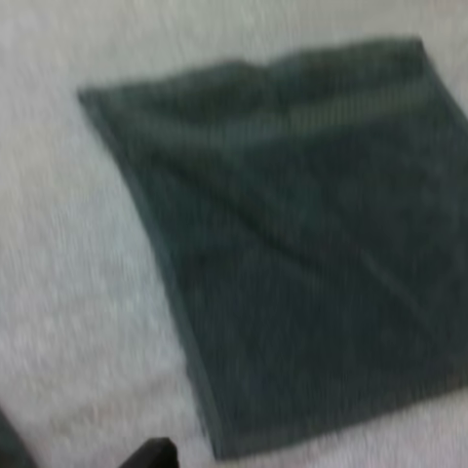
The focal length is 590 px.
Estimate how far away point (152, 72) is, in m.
0.39
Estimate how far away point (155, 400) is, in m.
0.32
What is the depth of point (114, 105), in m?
0.37
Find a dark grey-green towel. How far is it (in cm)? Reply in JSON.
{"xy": [356, 265], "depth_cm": 37.4}
